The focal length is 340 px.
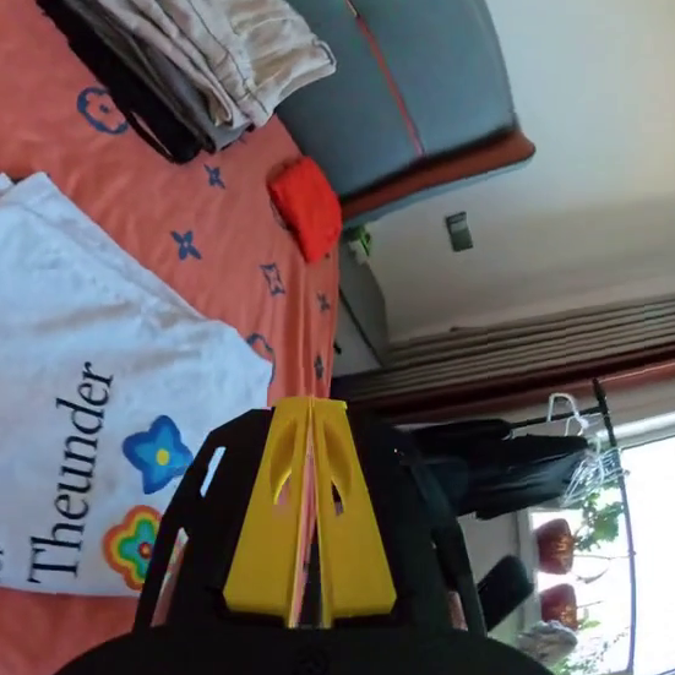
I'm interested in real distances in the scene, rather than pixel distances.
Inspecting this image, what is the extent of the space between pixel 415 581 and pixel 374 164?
1014 millimetres

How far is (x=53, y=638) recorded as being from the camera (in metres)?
0.111

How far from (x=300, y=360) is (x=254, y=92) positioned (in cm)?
38.1

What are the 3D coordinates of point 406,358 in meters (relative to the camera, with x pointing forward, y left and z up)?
(1.622, -0.326, -0.093)

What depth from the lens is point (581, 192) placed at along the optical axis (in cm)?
111.5

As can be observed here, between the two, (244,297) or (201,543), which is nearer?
(201,543)

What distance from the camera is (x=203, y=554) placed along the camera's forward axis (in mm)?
60

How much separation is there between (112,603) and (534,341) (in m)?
1.642

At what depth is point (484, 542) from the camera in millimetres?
1147

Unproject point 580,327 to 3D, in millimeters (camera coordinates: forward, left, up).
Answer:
(1366, -1099, 85)

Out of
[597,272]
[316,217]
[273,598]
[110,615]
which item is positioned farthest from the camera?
[597,272]

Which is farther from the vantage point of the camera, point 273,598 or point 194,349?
point 194,349

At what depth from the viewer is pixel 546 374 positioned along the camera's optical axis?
1313 mm

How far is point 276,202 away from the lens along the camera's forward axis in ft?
2.067

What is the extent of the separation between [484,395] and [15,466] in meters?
1.496

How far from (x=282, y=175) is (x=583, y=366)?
4.480 feet

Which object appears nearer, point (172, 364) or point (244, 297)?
point (172, 364)

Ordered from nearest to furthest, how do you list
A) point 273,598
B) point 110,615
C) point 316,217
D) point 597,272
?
point 273,598
point 110,615
point 316,217
point 597,272

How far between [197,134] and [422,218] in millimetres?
1040

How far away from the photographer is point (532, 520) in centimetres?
113.7

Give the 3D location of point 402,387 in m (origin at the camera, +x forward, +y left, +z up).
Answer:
(1.549, -0.299, -0.222)

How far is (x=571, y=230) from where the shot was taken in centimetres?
123.9

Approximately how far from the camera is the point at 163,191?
355 millimetres
